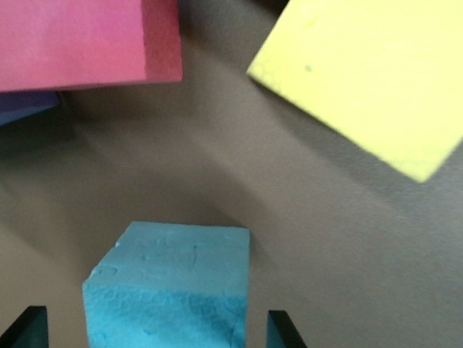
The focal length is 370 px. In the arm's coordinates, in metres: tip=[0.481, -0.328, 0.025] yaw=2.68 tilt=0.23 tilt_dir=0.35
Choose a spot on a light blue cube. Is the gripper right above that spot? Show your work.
Light blue cube: pixel (168, 328)
Going straight down, the gripper lands at: (157, 328)
Gap right in the image ≈ 0.012 m
Gap up in the image ≈ 0.023 m
Image right, in the arm's axes = (cos(yaw), sin(yaw)) = (cos(2.68), sin(2.68)) = (-0.895, 0.445)
Image up, in the arm's axes = (-sin(yaw), cos(yaw)) = (-0.445, -0.895)
Move = gap right × image right + gap up × image up = 0.012 × (-0.895, 0.445) + 0.023 × (-0.445, -0.895) = (-0.021, -0.015) m
Target = tip + move = (0.481, -0.328) + (-0.021, -0.015) = (0.460, -0.343) m
Distance to move = √((-0.021)² + (-0.015)²) = 0.026 m
Lined up (within 0.02 m)? 0.026 ≥ 0.02, so no
